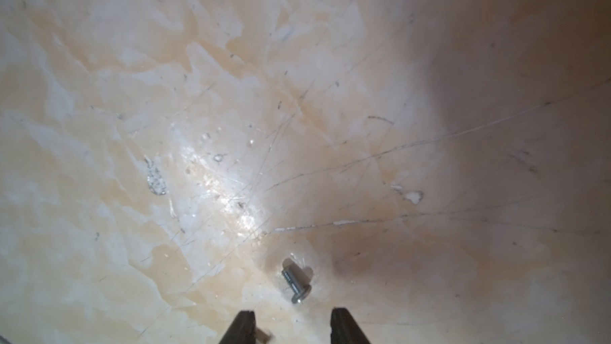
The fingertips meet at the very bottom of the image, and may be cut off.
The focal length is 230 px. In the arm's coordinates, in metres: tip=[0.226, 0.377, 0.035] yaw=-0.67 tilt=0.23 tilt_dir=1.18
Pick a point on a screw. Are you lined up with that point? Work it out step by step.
Screw: pixel (300, 289)
Going straight down, the gripper lands at: (293, 293)
Error right in the picture ~ 0.004 m
Error up in the picture ~ 0.003 m
Picture right, in the arm's axes = (cos(yaw), sin(yaw)) = (cos(-0.67), sin(-0.67)) = (0.784, -0.621)
Picture up, in the arm's axes = (-sin(yaw), cos(yaw)) = (0.621, 0.784)
Move = error right * picture right + error up * picture up = 0.004 * (0.784, -0.621) + 0.003 * (0.621, 0.784) = (0.005, 0.000) m
Target = tip + move = (0.226, 0.377) + (0.005, 0.000) = (0.231, 0.377) m
Length of the move = sqrt(0.005**2 + 0.000**2) = 0.005 m
Lined up (within 0.02 m)? 0.005 < 0.02, so yes
